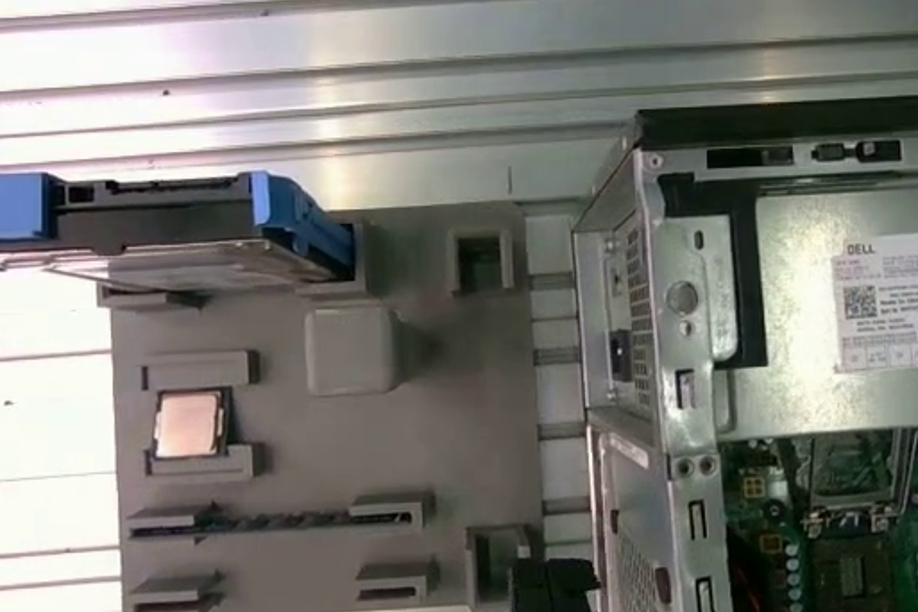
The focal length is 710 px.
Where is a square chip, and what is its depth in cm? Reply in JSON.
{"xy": [850, 568], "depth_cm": 35.8}
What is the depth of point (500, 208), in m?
0.378
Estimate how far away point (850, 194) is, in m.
0.223
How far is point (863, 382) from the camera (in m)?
0.222
